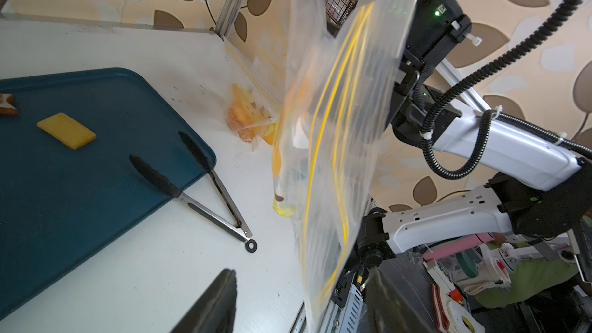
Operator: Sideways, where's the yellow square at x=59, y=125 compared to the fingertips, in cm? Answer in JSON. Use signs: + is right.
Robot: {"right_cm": -35.5}
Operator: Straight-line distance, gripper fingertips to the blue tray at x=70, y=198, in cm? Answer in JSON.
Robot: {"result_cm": 36.5}
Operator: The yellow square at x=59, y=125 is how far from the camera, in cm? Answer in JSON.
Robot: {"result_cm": 31.8}
